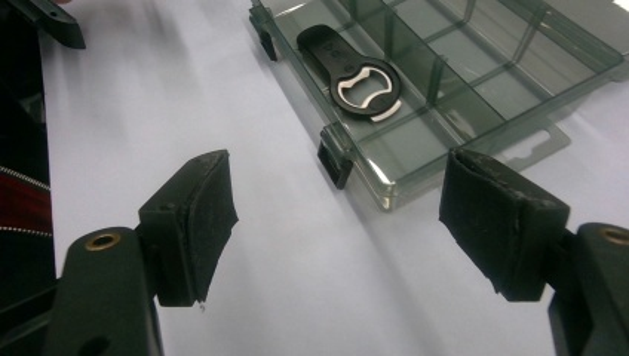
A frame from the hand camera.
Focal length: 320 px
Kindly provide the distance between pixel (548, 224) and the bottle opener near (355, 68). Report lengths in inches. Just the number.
6.7
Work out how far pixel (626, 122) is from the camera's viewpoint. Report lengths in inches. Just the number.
7.1
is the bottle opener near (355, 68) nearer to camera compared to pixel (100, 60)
yes
